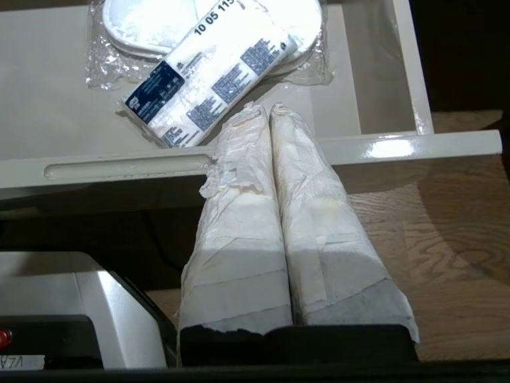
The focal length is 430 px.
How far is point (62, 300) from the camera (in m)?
0.621
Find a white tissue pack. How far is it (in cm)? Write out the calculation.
Pixel: (236, 44)
Edge pixels: (155, 136), (267, 11)
Apparent size = √((267 - 155)² + (136 - 11)²) = 168 px
True size ≈ 19.3 cm
Depth = focal length · true size / apparent size = 430 · 19.3 / 168 = 49.4 cm
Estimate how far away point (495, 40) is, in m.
0.983
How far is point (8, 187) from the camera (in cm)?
30.6
